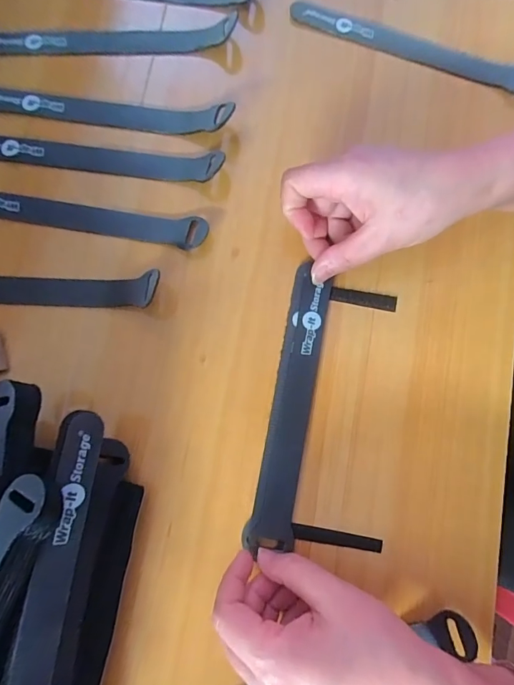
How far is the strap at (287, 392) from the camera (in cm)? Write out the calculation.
Edge pixels: (309, 261), (267, 548)
Real span ≈ 19.6 cm
Span in pixels = √((309 − 267)² + (548 − 261)²) = 290 px
Focal length ≈ 410 px
Distance = focal length × real span / span in pixels = 410 × 19.6 / 290 = 27.7 cm
